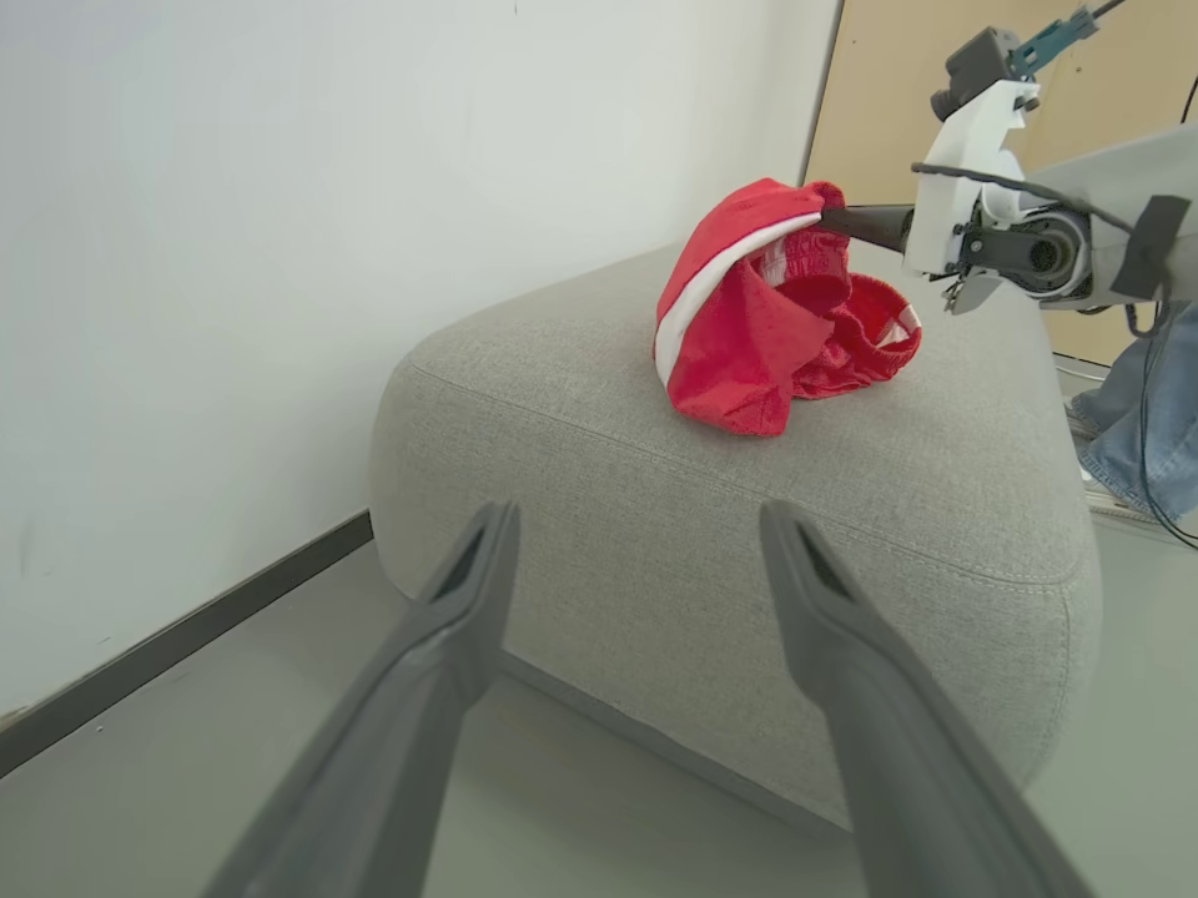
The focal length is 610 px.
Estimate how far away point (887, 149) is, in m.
1.593
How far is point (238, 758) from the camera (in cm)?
52.5
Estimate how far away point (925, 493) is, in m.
0.374
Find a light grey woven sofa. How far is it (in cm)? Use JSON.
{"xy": [952, 498], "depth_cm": 37.1}
